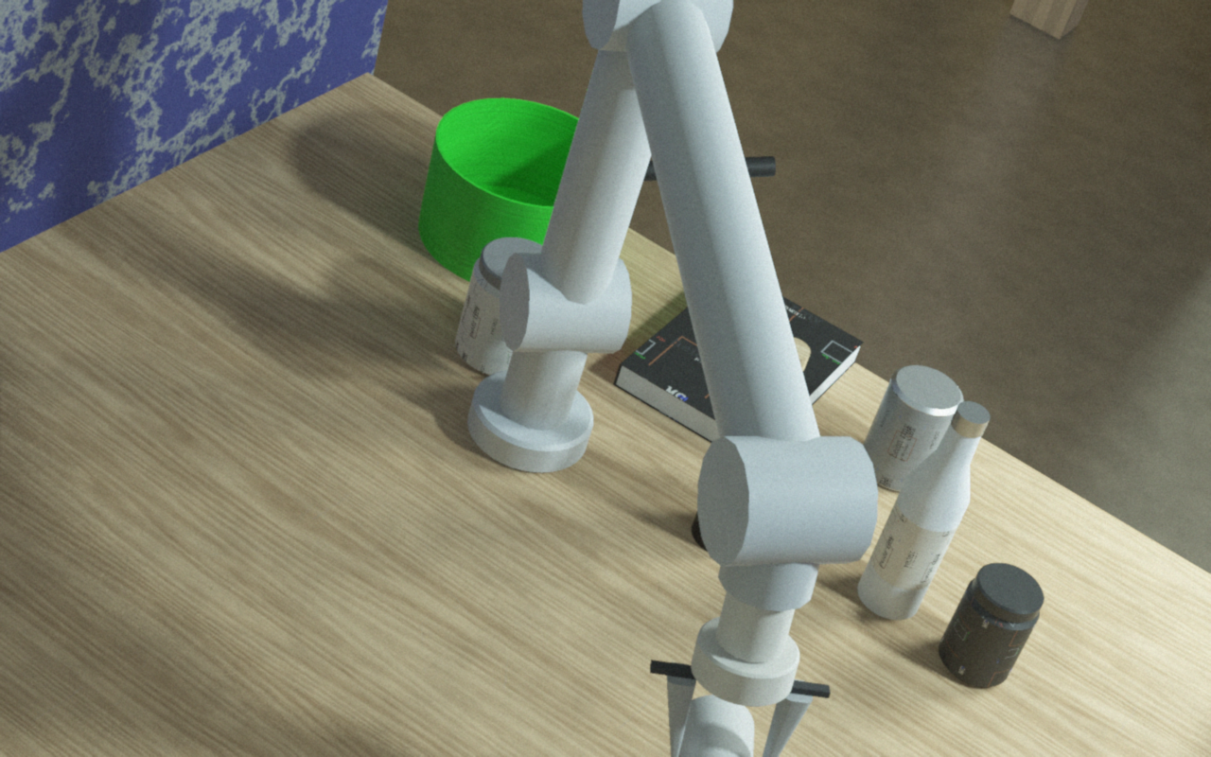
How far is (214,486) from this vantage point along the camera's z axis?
6.033 ft

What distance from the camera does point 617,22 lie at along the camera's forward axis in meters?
1.649

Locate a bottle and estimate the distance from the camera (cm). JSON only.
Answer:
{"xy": [923, 520], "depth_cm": 184.6}

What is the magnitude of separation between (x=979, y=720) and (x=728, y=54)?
7.841 feet

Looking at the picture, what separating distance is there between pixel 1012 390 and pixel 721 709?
6.297 ft

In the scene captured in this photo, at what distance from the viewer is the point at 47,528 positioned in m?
1.752

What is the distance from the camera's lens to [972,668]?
186.1 cm

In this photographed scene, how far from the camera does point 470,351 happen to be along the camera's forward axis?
2041 millimetres

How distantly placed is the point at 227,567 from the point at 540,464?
327mm

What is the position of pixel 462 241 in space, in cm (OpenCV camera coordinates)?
(-14.8, -14.1, 214.1)

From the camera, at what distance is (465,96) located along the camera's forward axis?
3.688m

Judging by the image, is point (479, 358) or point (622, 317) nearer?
point (622, 317)

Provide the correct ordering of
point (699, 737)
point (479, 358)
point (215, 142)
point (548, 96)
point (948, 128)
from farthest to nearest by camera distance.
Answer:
point (948, 128) → point (548, 96) → point (215, 142) → point (479, 358) → point (699, 737)

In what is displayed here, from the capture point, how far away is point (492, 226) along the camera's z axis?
2.114 metres

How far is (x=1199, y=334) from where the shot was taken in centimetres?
367.4

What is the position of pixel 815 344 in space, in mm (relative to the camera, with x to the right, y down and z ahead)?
(220, -35, 2178)

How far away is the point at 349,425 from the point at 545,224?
31.5cm

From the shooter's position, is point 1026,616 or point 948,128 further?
point 948,128
